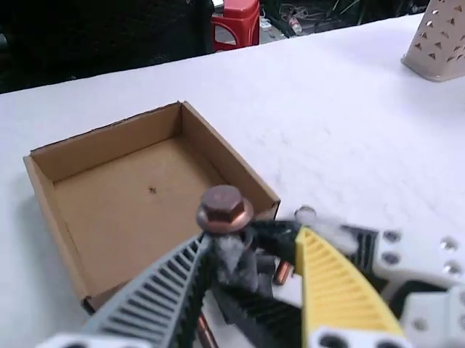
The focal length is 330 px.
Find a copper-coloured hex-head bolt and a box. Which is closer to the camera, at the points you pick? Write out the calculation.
Copper-coloured hex-head bolt: at (225, 212), depth ≈ 11.8 cm
Box: at (120, 186), depth ≈ 31.4 cm
Comparison: 11.8 < 31.4
Answer: copper-coloured hex-head bolt
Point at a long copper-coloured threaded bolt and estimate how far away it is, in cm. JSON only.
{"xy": [202, 333], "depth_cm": 22.9}
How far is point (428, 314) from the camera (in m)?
0.10
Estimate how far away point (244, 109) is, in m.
0.41
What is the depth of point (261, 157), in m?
0.35
